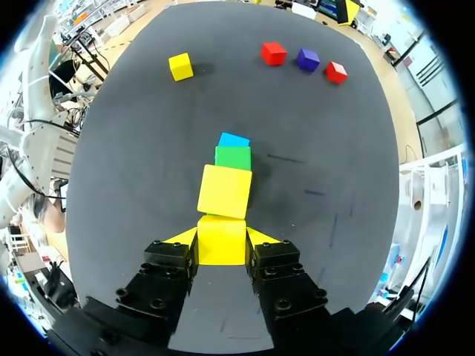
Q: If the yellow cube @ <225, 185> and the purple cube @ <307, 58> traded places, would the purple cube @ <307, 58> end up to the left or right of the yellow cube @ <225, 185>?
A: Left
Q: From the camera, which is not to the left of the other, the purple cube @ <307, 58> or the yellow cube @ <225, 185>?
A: The purple cube
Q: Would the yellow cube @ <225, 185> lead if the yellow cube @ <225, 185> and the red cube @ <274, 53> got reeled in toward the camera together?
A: Yes
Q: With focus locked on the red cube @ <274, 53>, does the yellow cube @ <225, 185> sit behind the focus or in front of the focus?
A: In front of the focus
